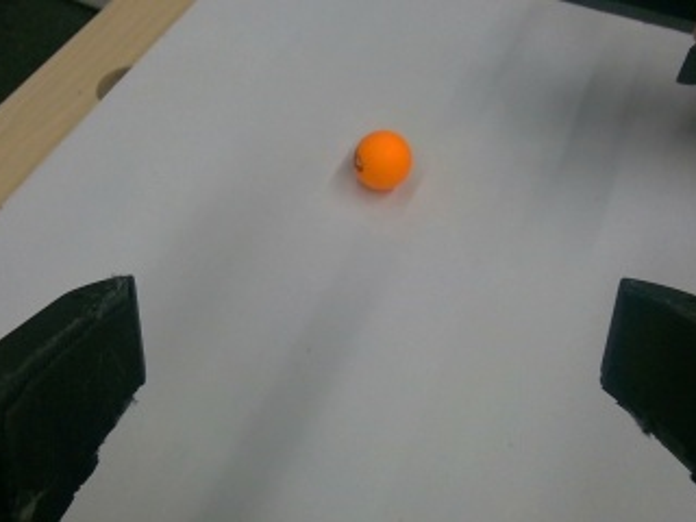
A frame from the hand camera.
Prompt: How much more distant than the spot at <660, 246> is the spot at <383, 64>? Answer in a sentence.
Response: Depth-wise, the spot at <383, 64> exceeds the spot at <660, 246> by 79 mm.

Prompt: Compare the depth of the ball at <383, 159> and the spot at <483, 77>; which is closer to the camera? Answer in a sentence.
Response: Of the spot at <483, 77> and the ball at <383, 159>, the one nearer the lens is the ball at <383, 159>.

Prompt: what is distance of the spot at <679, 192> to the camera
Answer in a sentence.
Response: Looking through the camera, the spot at <679, 192> is about 347 mm away.

